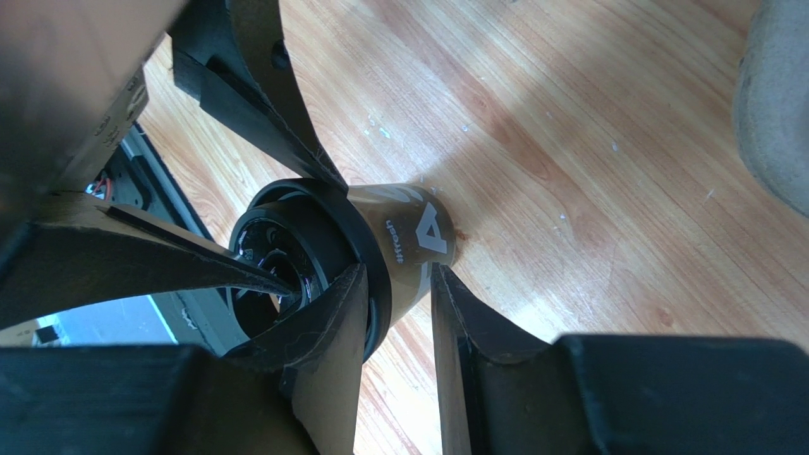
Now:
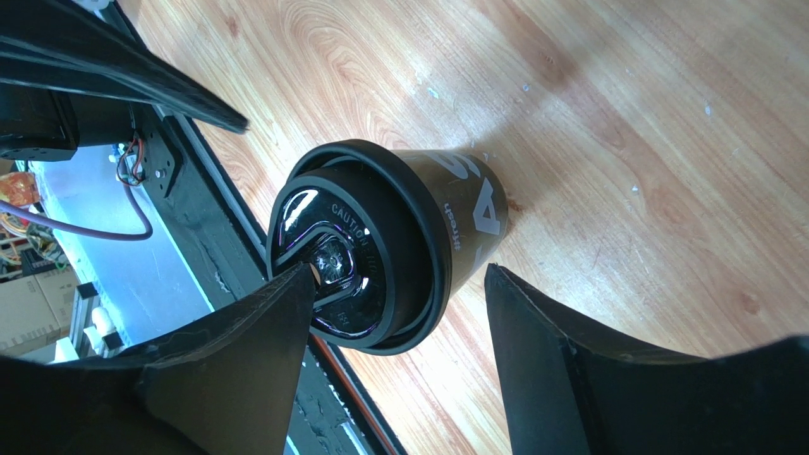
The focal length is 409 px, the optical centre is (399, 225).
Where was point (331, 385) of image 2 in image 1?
hidden
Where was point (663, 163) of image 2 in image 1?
[583, 194]
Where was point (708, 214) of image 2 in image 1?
[624, 237]
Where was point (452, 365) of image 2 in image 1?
[413, 391]
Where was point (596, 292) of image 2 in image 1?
[537, 313]
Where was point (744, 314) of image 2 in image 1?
[661, 326]
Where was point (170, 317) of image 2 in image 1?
hidden
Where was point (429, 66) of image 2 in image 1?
[380, 110]
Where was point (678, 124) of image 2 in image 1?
[592, 159]
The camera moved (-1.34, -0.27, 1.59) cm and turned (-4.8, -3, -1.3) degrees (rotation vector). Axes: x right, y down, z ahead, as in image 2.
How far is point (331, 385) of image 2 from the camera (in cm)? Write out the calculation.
Same point in image 1: hidden, so can't triangulate
Depth: about 36.8 cm
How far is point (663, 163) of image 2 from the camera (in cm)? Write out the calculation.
Same point in image 1: (583, 194)
Lens distortion: small
Corrected for the turn = (583, 194) rotated by (4.8, 3, 1.3) degrees = (612, 163)
Disparity in x = 612 - 663 = -51 px
Pixels from centre = 612 - 399 = 213 px
Depth = (focal length * move right - pixels from centre * move ahead) / disparity = (409 * (-1.34) - 213 * 1.59) / (-51) = (-548.06 - 338.67) / (-51) = -886.73 / (-51) = 17.4 cm
